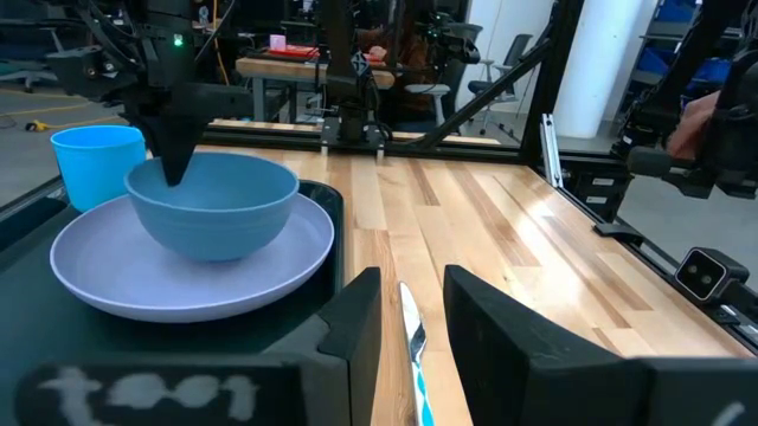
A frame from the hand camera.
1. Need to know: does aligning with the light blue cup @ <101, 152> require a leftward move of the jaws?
yes
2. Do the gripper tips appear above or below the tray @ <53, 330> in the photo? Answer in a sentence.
In the photo, the gripper tips are above the tray @ <53, 330>.
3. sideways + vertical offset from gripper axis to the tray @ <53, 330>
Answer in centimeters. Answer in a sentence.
To center the tray @ <53, 330> on the tool axis, the gripper moves 26.1 cm to the left and 12.5 cm down.
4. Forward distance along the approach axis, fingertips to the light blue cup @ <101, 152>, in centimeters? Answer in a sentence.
The fingertips would draw level with the light blue cup @ <101, 152> after a forward move of 30.3 cm.
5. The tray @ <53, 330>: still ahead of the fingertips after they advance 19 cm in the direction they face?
no
